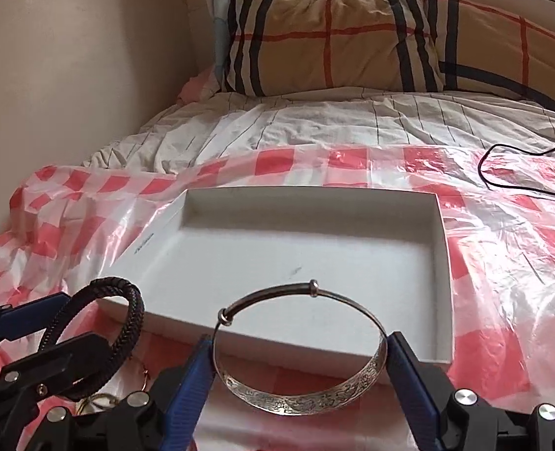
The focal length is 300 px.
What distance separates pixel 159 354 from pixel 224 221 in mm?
170

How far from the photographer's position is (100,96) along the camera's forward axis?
2.467 feet

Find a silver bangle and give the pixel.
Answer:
[300, 347]

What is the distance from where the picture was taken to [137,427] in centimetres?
5.9

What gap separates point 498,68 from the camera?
567 millimetres

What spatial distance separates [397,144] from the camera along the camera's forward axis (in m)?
0.47

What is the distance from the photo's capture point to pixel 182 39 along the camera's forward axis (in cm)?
100.4

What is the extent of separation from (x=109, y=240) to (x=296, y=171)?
27.0cm

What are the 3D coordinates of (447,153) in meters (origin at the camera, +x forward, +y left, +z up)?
(0.398, -0.252, 0.117)

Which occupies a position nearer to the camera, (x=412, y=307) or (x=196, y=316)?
(x=412, y=307)

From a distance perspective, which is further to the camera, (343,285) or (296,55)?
(296,55)

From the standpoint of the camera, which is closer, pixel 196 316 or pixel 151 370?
pixel 151 370

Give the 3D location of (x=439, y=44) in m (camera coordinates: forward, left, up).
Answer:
(0.636, -0.423, 0.517)

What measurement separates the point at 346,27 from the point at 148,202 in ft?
2.24

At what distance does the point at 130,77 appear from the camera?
0.84 metres

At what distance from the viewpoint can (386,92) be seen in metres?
0.69

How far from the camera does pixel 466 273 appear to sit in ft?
0.69

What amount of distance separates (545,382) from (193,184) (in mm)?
479
